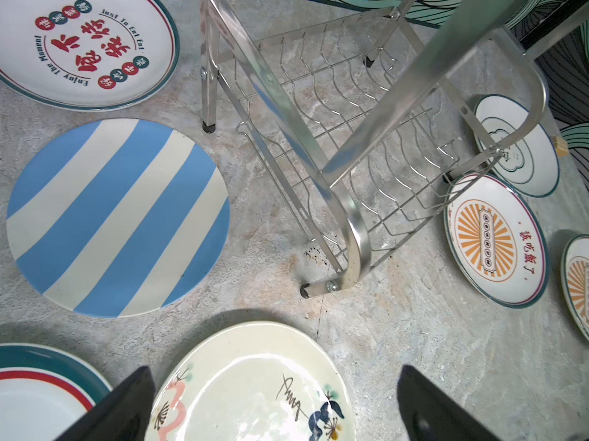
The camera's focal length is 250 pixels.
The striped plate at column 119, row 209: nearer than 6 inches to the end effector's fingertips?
nope

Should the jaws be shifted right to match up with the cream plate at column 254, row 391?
nope

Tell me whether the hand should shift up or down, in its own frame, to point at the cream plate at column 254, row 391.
The gripper should go down.

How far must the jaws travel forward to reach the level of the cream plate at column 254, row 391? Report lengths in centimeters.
Still 9.9 centimeters.

